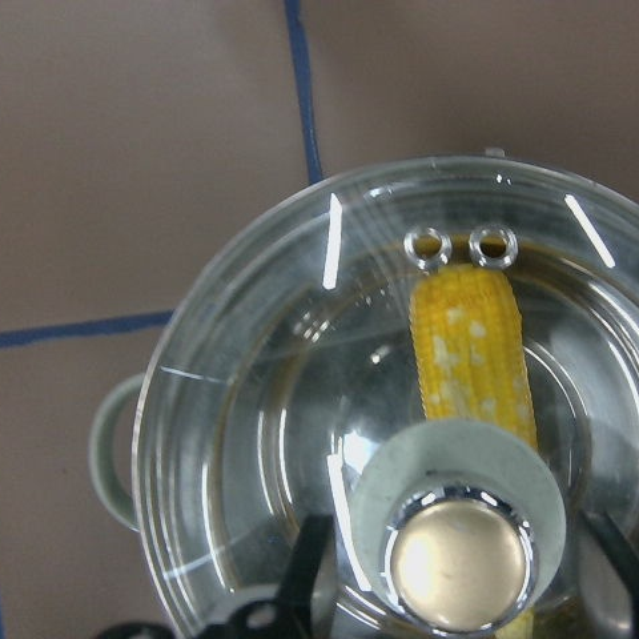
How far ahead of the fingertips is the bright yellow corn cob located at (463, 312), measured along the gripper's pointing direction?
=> That'd be 116 millimetres.
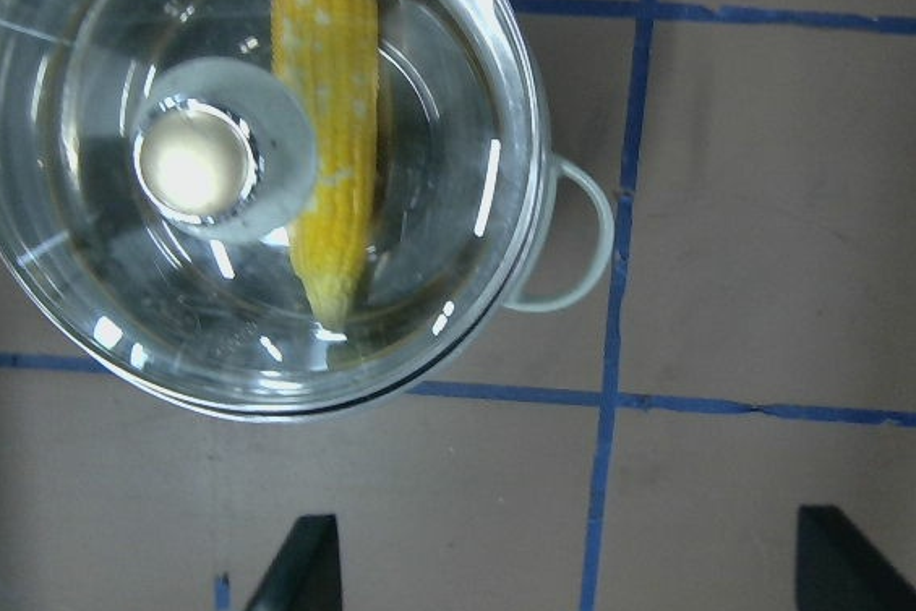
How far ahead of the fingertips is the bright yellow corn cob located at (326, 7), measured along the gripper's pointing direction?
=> That'd be 200 millimetres.
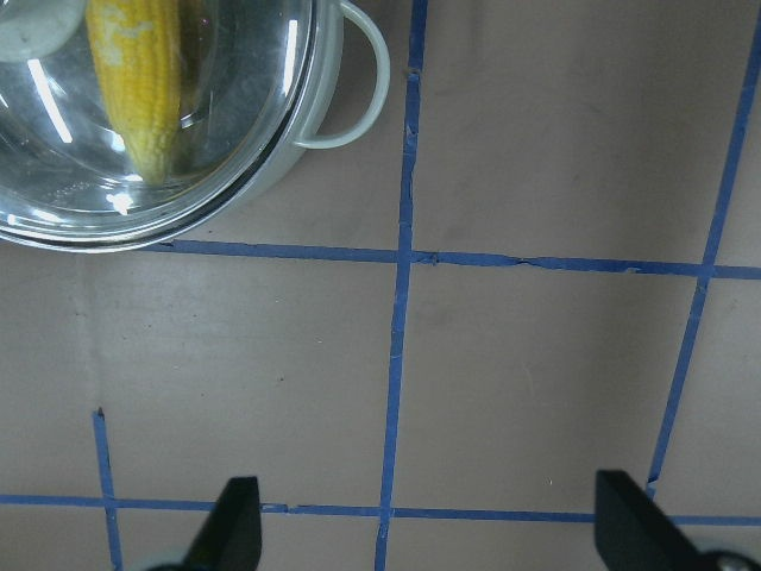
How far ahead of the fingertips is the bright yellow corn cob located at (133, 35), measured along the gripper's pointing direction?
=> That'd be 143 millimetres.
